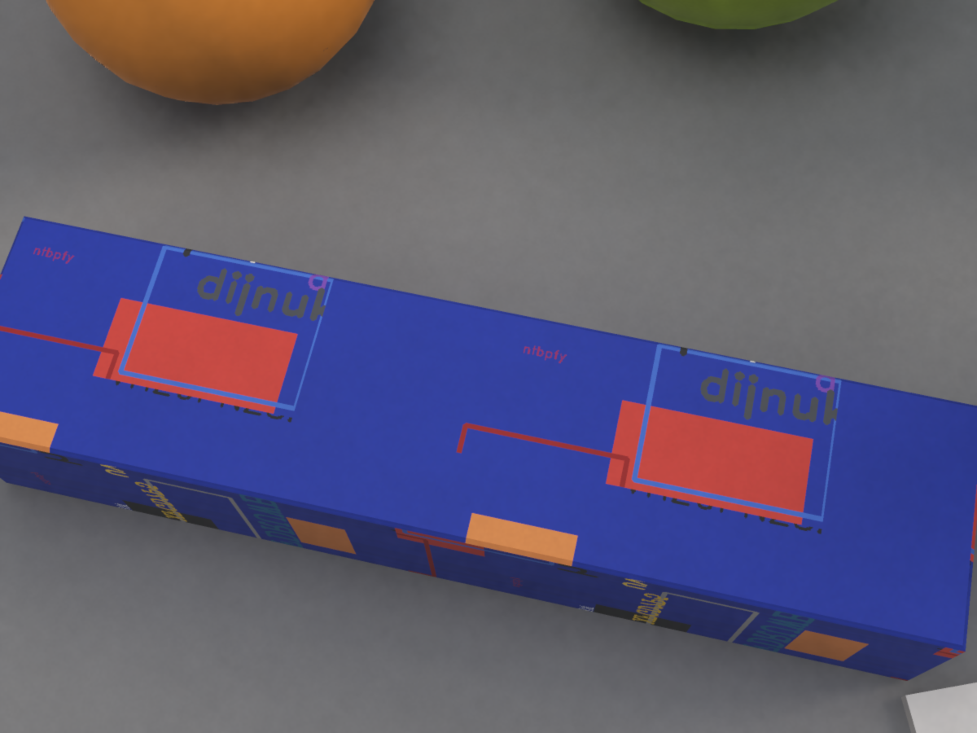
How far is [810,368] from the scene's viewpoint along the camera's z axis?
280 millimetres

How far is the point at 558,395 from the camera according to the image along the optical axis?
0.786ft

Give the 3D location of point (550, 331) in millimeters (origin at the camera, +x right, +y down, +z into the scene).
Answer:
(12, -7, 244)

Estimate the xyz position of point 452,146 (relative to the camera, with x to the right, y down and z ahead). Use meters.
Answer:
(-0.009, -0.052, 0.302)

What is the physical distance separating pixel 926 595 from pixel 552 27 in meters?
0.16

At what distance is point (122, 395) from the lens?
24.1 centimetres

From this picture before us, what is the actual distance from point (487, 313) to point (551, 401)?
0.02 meters

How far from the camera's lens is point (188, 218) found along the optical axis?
29.6 cm

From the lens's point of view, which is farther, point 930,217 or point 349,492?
point 930,217

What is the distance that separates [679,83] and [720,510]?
0.12 metres

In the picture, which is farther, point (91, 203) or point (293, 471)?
point (91, 203)

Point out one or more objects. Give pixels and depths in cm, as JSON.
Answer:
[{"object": "box", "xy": [491, 448], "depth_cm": 23.6}]

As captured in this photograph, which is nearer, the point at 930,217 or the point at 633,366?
the point at 633,366

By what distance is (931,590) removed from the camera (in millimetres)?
225

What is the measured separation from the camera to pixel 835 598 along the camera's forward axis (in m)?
0.23

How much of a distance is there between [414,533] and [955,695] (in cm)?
11.2

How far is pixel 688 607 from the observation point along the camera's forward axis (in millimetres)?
238

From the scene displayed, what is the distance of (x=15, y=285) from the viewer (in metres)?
0.25
